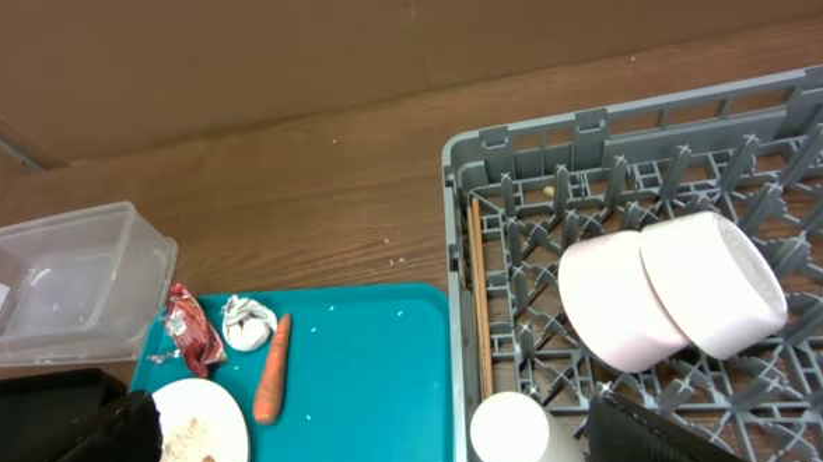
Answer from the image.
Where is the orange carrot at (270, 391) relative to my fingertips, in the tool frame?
left by 0.115 m, down by 0.275 m, forward by 0.314 m

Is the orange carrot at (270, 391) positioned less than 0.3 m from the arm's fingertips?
no

